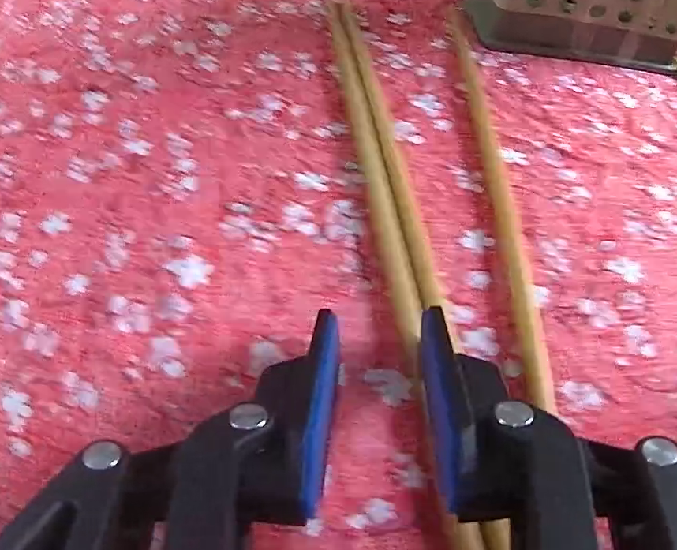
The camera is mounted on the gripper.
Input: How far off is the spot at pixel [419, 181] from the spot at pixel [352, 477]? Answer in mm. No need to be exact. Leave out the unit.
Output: 102
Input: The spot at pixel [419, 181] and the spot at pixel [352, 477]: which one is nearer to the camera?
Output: spot at pixel [352, 477]
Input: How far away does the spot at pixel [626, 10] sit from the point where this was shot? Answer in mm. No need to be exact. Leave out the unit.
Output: 186
